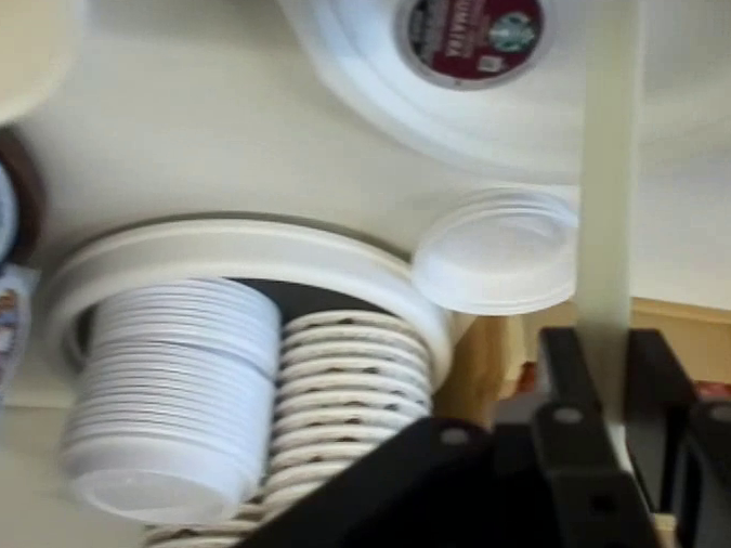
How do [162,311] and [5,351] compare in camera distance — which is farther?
[162,311]

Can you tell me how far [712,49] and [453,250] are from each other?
0.500ft

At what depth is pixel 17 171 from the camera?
0.33 meters

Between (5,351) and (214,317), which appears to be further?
(214,317)

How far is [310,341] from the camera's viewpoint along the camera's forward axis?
42.0cm

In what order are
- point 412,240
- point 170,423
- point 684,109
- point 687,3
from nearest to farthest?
point 687,3, point 684,109, point 170,423, point 412,240

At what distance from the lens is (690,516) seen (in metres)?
0.12

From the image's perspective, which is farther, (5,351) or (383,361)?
(383,361)

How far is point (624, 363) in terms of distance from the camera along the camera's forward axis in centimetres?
15.6

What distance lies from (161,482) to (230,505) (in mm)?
34

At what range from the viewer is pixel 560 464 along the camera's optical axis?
0.11 metres

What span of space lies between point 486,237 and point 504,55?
152mm

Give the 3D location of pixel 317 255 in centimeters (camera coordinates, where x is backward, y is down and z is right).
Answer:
(-38.3, -0.9, -2.2)

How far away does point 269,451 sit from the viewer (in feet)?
1.30

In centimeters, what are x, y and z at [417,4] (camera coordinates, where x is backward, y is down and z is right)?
(-22.8, -7.7, 1.5)

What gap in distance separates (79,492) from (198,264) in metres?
0.12

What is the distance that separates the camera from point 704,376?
45.9 centimetres

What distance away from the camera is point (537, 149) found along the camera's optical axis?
0.33 metres

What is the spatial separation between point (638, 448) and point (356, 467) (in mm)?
62

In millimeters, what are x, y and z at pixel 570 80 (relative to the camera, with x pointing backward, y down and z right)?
(-310, -77, 81)

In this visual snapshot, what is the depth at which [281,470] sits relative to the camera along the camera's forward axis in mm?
393

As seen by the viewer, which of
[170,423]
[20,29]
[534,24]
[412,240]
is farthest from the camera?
[412,240]

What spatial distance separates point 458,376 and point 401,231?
4.66 inches
